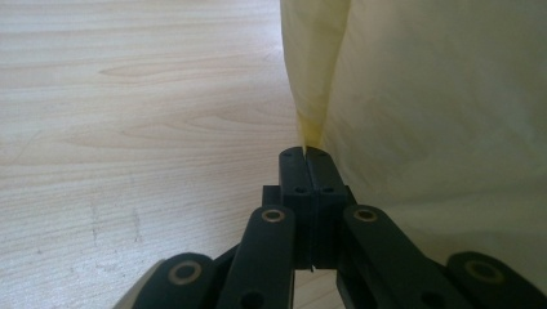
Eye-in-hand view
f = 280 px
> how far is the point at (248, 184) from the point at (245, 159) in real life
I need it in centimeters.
About 1.9 cm.
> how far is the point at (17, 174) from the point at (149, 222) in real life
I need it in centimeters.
About 7.7 cm.
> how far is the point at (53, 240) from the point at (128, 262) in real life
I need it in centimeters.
About 3.9 cm.
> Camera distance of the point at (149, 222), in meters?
About 0.156 m.
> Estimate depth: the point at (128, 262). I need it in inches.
About 5.7 in.
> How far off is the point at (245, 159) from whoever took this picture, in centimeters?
About 18.9 cm.
